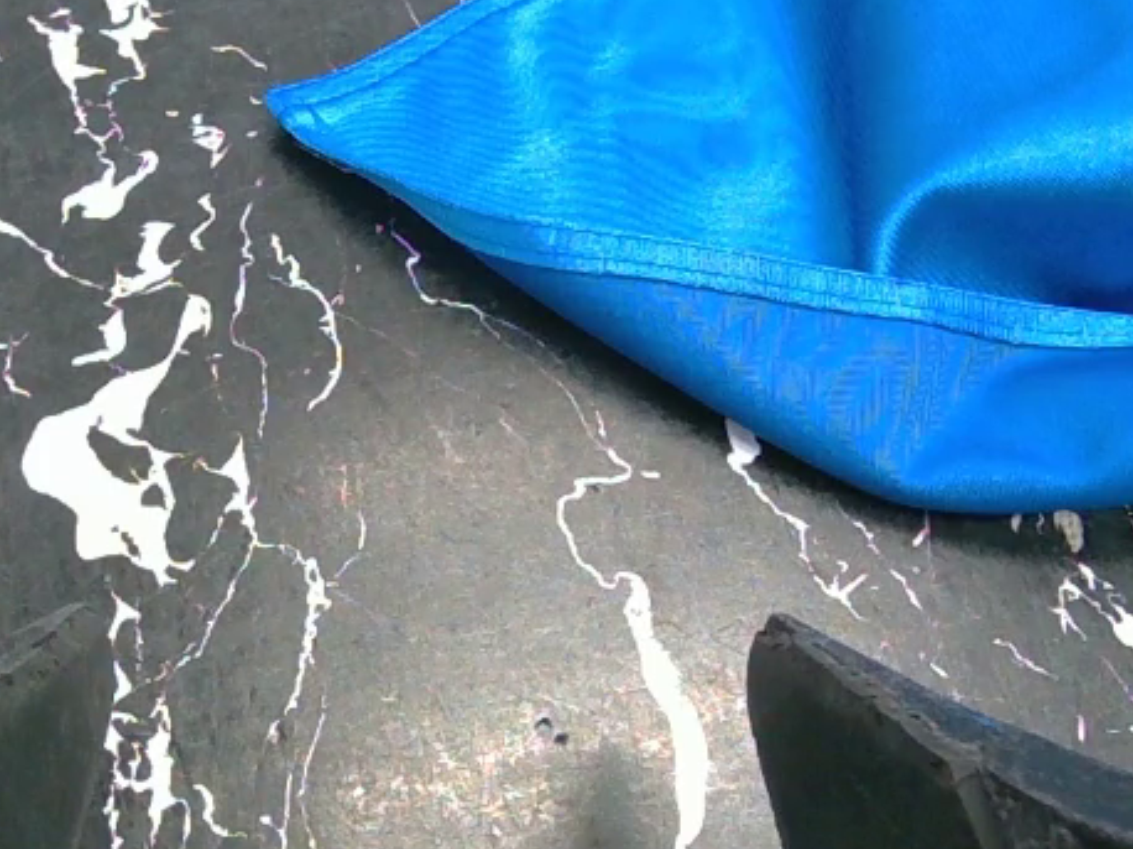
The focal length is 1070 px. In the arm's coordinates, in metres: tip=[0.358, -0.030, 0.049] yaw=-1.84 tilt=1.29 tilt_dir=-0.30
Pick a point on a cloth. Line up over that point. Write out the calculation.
Cloth: at (1015, 184)
Where the gripper would land: (407, 696)
Offset right in the picture: about 0.111 m
Offset up in the picture: about 0.092 m
Picture right, in the arm's axes = (cos(yaw), sin(yaw)) = (cos(-1.84), sin(-1.84)) = (-0.266, -0.964)
Picture up, in the arm's axes = (-sin(yaw), cos(yaw)) = (0.964, -0.266)
Move = offset right * picture right + offset up * picture up = 0.111 * (-0.266, -0.964) + 0.092 * (0.964, -0.266) = (0.059, -0.131) m
New position = tip + move = (0.358, -0.030) + (0.059, -0.131) = (0.417, -0.161) m
Distance to move = sqrt(0.059^2 + (-0.131)^2) = 0.144 m
Lined up to begin with (within 0.02 m)? 0.144 >= 0.02, so no
